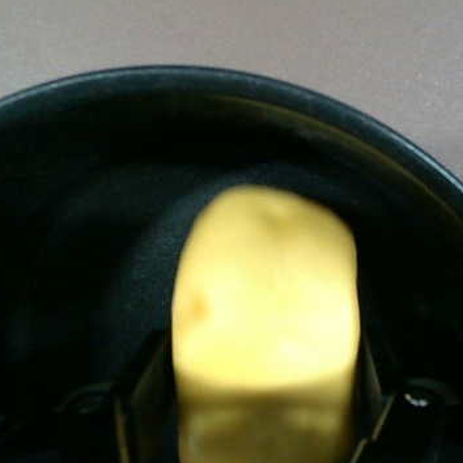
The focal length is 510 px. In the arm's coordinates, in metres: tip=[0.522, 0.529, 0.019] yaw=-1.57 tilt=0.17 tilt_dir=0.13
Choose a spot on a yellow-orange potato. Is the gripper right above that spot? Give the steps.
Yellow-orange potato: pixel (262, 335)
Going straight down, the gripper lands at: (268, 349)
Offset right in the image ≈ 0.001 m
Offset up in the image ≈ 0.014 m
Image right, in the arm's axes = (cos(yaw), sin(yaw)) = (cos(-1.57), sin(-1.57)) = (0.001, -1.000)
Image up, in the arm's axes = (-sin(yaw), cos(yaw)) = (1.000, 0.001)
Move = offset right * image right + offset up * image up = 0.001 * (0.001, -1.000) + 0.014 * (1.000, 0.001) = (0.014, -0.001) m
New position = tip + move = (0.522, 0.529) + (0.014, -0.001) = (0.536, 0.528) m
Distance to move = sqrt(0.014^2 + (-0.001)^2) = 0.014 m
Lined up (within 0.02 m)? 0.014 < 0.02, so yes
